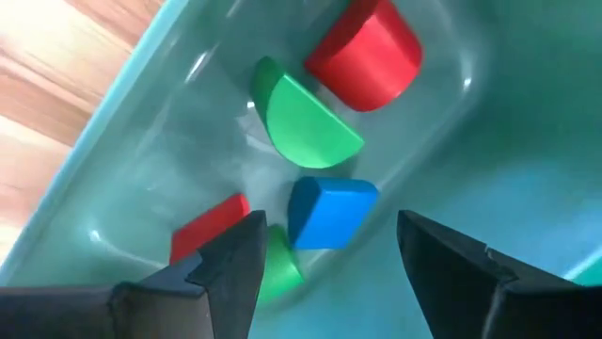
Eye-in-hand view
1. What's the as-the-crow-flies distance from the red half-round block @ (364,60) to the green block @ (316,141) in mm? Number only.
32
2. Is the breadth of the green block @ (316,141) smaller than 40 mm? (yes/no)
Yes
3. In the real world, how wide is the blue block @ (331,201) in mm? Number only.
38
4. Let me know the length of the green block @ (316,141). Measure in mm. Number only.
43
